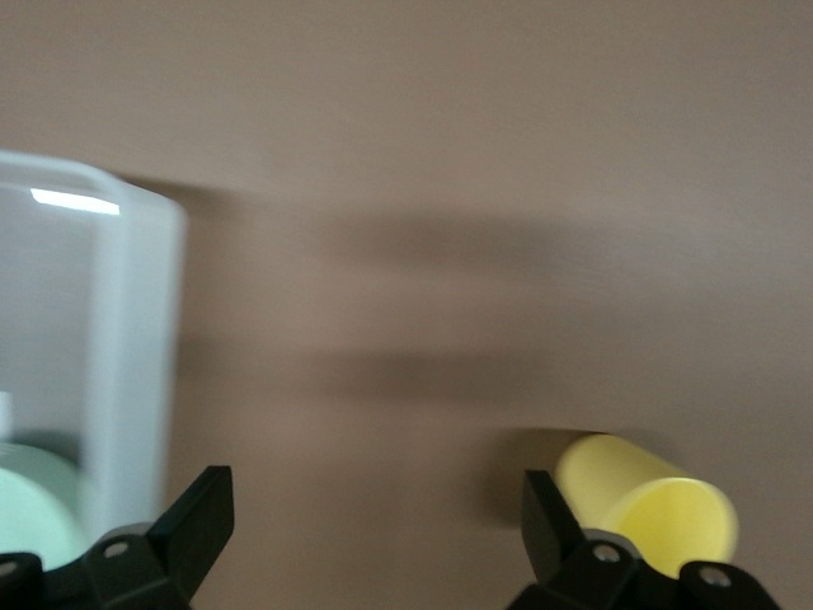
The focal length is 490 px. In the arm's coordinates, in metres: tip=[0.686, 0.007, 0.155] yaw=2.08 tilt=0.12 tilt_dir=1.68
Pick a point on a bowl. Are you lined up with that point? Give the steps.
Bowl: pixel (38, 502)
Going straight down, the gripper lands at: (367, 375)
Error right in the picture ~ -0.191 m
Error up in the picture ~ -0.061 m
Picture right, in the arm's axes = (cos(yaw), sin(yaw)) = (cos(2.08), sin(2.08)) = (-0.487, 0.873)
Picture up, in the arm's axes = (-sin(yaw), cos(yaw)) = (-0.873, -0.487)
Move = error right * picture right + error up * picture up = -0.191 * (-0.487, 0.873) + (-0.061) * (-0.873, -0.487) = (0.146, -0.137) m
Target = tip + move = (0.686, 0.007) + (0.146, -0.137) = (0.832, -0.130) m
Length of the move = sqrt(0.146**2 + (-0.137)**2) = 0.200 m
Lined up (within 0.02 m)? 0.200 >= 0.02, so no
